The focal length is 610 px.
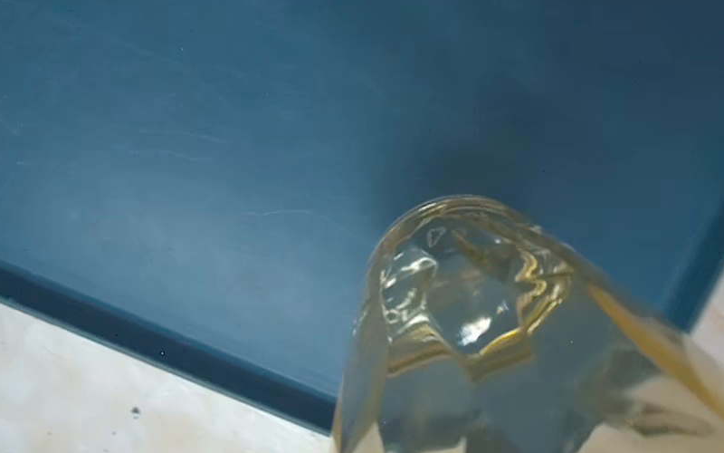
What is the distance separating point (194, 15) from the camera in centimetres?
21.2

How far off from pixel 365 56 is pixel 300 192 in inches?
2.05

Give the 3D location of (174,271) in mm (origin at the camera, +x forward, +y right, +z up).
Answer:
(233, -74, -16)

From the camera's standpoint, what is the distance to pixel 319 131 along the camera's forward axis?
0.22m

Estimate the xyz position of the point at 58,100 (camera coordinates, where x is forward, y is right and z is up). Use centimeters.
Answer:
(21.7, -11.3, 4.4)

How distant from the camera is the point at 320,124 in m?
0.22

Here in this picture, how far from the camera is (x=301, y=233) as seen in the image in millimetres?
231

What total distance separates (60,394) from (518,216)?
197 mm

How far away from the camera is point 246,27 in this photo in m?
0.21

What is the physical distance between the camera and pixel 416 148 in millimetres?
225

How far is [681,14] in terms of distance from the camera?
218 mm

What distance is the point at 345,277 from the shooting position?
0.23 metres

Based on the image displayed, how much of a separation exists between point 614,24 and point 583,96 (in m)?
0.03

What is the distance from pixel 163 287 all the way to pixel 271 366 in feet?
0.17

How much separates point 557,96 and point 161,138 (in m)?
0.14

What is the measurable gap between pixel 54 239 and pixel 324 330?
4.32 inches

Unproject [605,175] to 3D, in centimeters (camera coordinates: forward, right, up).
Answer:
(23.0, 8.8, 1.8)

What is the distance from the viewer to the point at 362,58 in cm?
21.7
